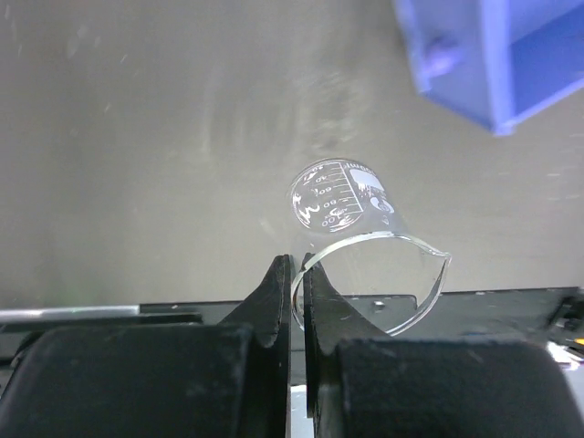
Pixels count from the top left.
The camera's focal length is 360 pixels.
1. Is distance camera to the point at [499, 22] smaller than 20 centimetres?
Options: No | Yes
Yes
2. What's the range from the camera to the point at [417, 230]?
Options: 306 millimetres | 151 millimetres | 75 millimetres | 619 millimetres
306 millimetres
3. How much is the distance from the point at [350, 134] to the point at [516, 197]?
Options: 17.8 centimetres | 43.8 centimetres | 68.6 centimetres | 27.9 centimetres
17.8 centimetres
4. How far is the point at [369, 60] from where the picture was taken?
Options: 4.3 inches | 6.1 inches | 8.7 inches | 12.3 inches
8.7 inches
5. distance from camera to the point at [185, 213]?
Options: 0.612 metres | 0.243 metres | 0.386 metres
0.243 metres
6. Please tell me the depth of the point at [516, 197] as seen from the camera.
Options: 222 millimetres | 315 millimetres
315 millimetres
